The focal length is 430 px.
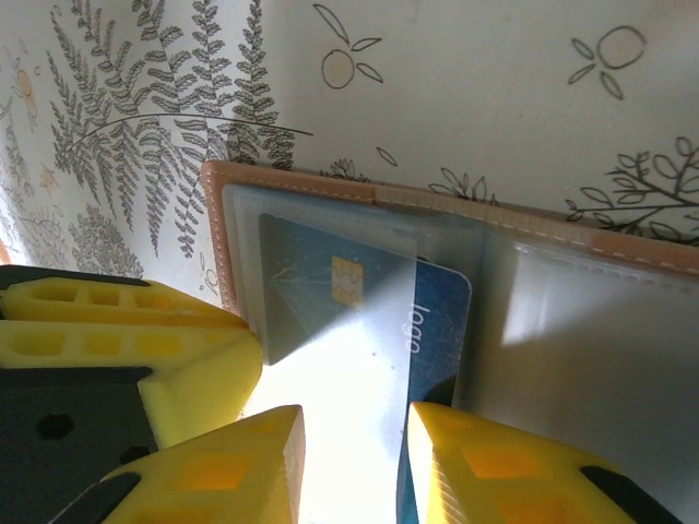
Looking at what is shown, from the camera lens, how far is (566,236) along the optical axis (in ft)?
0.235

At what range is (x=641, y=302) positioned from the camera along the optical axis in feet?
0.218

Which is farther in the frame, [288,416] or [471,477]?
[288,416]

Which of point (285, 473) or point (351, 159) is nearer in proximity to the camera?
point (285, 473)

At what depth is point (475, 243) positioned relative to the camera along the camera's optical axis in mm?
79

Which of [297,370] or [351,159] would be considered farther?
[297,370]

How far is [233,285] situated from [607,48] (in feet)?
0.357

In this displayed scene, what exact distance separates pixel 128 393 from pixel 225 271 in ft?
0.172

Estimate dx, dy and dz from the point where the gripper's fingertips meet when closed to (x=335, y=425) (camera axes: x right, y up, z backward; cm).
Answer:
(-0.6, -0.9, -2.4)

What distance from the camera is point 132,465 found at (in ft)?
0.218

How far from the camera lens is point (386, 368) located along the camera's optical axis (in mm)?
97

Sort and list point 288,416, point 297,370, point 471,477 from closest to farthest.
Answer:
1. point 471,477
2. point 288,416
3. point 297,370

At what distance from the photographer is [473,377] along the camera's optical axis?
9.0cm

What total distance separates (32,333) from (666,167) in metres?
0.123

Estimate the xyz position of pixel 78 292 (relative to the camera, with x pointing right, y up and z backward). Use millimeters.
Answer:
(-76, -8, -117)

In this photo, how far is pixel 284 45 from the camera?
0.097 m

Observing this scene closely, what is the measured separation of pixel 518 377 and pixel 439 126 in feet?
0.168

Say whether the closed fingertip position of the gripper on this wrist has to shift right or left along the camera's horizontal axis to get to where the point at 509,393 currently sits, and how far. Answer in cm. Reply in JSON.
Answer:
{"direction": "right", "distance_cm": 3.0}

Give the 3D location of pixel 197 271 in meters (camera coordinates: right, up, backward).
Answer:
(-0.056, -0.003, -0.154)

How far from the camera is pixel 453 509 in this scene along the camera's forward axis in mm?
58

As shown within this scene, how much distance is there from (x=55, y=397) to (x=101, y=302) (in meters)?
0.046

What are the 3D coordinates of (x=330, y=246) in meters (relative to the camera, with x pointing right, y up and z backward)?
(-0.005, 0.004, -0.097)

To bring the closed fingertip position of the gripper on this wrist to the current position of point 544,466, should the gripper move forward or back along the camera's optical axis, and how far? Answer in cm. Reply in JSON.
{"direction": "back", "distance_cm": 3.0}

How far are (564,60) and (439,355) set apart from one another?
56mm

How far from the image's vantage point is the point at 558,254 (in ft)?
0.234

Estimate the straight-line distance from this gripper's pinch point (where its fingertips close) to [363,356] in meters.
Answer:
0.015

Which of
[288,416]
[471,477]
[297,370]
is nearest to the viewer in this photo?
[471,477]
